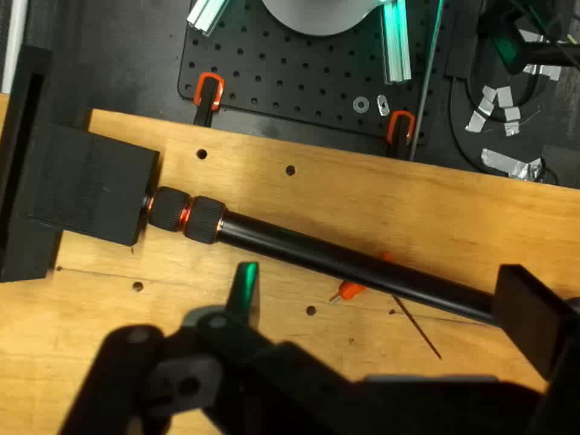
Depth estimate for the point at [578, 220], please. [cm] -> 42.1 centimeters
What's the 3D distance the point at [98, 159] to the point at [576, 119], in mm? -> 1361 millimeters
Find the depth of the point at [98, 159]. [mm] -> 348 millimeters
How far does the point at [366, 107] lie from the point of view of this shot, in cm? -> 52.4 centimeters
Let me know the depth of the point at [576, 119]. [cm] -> 126.9 centimeters
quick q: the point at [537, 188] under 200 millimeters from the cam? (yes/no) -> No
